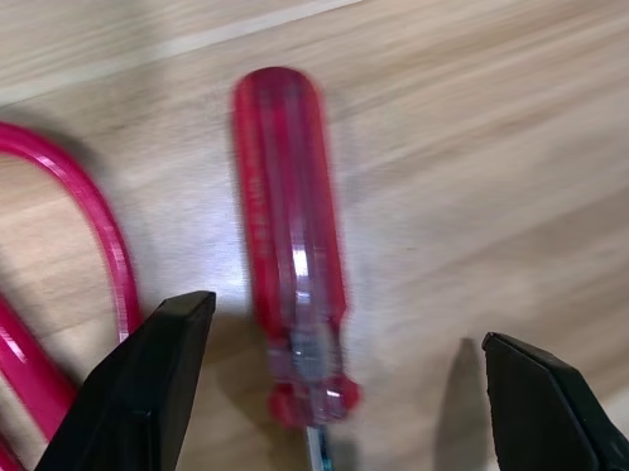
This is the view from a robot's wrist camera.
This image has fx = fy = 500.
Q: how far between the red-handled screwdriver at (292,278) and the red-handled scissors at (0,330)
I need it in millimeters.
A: About 72 mm apart.
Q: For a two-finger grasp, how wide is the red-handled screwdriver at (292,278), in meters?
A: Something like 0.023 m.
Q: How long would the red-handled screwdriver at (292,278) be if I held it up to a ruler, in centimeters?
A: around 8.8 cm
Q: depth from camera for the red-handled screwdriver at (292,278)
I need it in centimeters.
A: 11.7 cm from the camera.
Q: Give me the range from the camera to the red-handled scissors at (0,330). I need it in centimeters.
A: It's roughly 12.1 cm from the lens.
